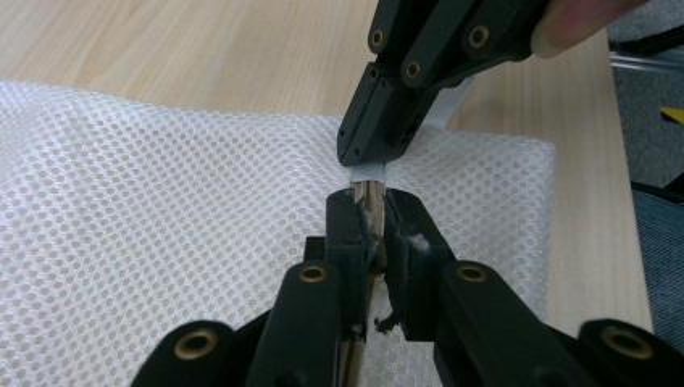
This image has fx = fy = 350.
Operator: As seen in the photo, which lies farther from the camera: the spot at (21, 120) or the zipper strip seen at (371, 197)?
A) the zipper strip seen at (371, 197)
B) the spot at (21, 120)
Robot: B
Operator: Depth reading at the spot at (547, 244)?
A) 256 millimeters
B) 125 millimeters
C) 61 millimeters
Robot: B
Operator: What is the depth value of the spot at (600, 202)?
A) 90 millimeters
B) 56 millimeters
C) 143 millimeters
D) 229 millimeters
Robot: C
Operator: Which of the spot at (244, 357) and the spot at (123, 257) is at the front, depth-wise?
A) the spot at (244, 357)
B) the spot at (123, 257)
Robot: A
